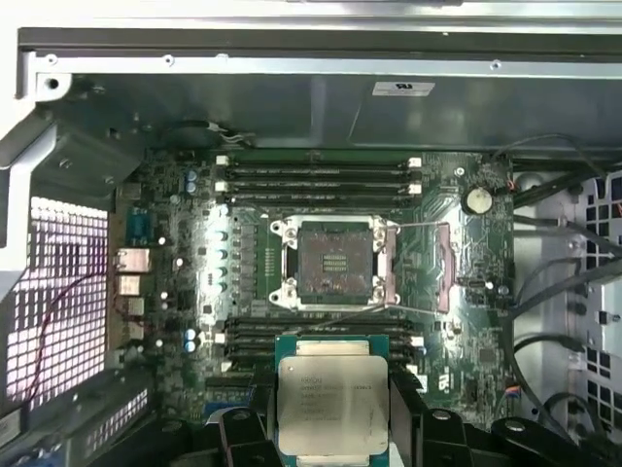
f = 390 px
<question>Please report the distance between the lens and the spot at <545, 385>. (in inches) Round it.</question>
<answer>12 in.</answer>
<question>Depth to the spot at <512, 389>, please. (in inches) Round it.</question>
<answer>11 in.</answer>
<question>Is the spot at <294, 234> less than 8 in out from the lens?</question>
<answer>No.</answer>
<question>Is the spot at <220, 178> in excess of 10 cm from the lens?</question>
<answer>Yes.</answer>
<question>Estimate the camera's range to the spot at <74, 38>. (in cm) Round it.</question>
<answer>16 cm.</answer>
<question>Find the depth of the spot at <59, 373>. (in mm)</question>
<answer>217 mm.</answer>
